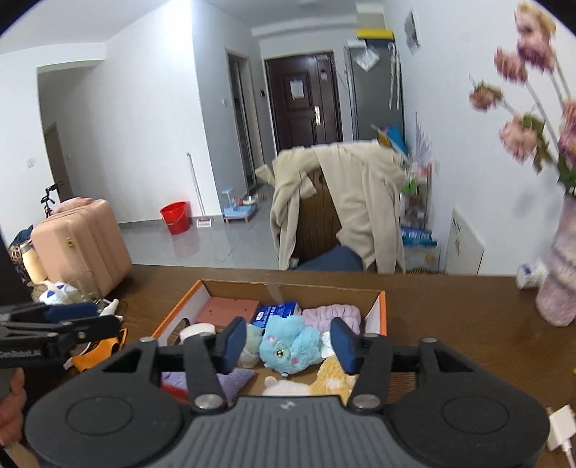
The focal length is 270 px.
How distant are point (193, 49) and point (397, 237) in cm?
259.5

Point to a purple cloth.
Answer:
(234, 379)

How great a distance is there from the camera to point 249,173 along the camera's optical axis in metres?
3.62

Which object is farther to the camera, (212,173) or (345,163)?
(212,173)

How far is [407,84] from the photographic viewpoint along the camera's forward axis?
1.85 m

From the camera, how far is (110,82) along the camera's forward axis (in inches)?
84.58

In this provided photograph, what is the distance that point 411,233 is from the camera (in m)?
1.63

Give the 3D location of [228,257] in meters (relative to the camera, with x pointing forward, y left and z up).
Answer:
(2.253, 0.519, 0.023)

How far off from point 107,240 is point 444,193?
62.41 inches

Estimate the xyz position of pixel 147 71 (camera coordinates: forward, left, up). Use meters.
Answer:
(2.050, 1.541, 2.039)

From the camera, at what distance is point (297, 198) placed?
100.4 cm

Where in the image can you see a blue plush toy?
(289, 343)

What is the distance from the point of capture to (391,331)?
15.95 inches

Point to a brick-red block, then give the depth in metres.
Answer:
(226, 309), 0.451 metres

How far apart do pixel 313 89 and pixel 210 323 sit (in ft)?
14.52

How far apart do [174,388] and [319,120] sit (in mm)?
4517

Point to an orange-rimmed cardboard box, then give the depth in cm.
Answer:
[382, 306], 35.9 cm

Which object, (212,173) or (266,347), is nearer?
(266,347)

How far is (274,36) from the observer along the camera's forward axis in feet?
10.72

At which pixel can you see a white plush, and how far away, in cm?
[284, 386], 29.6 cm

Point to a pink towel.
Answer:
(333, 315)

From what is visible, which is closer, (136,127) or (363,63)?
(363,63)

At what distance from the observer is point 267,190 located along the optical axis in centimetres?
373.6
